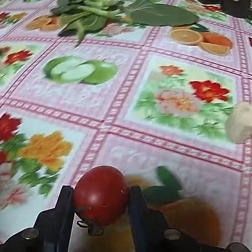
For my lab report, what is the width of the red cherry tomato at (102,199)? 0.030 m
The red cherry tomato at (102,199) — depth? 0.103 m
